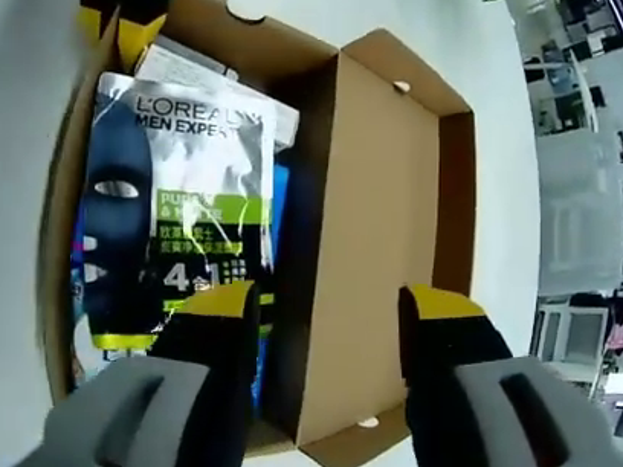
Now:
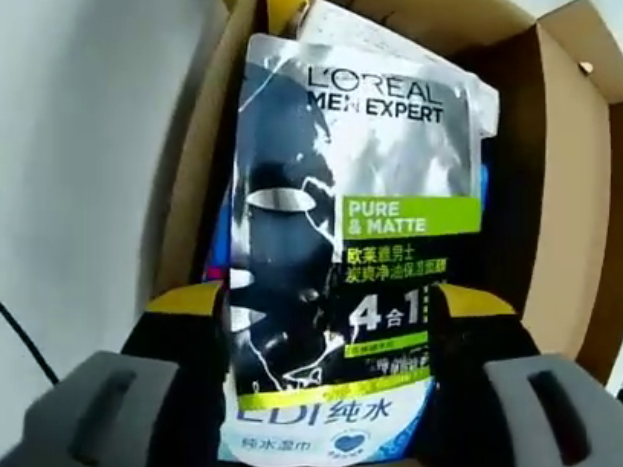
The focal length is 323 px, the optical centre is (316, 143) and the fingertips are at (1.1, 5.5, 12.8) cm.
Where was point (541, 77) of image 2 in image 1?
[333, 98]
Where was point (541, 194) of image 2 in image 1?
[324, 194]
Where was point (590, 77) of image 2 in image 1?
[408, 94]
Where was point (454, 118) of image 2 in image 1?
[247, 134]
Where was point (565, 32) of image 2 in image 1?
[370, 58]
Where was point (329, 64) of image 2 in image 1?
[153, 95]
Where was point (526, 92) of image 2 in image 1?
[322, 110]
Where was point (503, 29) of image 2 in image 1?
[309, 59]
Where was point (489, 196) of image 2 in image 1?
[288, 194]
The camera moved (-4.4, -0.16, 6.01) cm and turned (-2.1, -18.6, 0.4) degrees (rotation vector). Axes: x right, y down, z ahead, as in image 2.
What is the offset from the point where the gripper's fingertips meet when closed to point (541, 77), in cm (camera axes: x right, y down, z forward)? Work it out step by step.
In image 1: (333, 98)
Lens distortion: too large to triangulate
Estimated depth: about 14.8 cm
Right of the camera: about 12.8 cm
Down from the camera: about -3.8 cm
From the fingertips = (right, down, depth) - fingertips = (12.8, -3.8, 14.8) - (1.1, 5.5, 12.8) = (11.7, -9.3, 2.0) cm
Between the fingers? no
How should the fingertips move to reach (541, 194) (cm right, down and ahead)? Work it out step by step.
In image 1: (324, 194)
Lens distortion: too large to triangulate
Estimated depth: about 13.4 cm
Right of the camera: about 11.5 cm
Down from the camera: about 2.6 cm
From the fingertips = (right, down, depth) - fingertips = (11.5, 2.6, 13.4) - (1.1, 5.5, 12.8) = (10.4, -2.9, 0.6) cm
Between the fingers? no
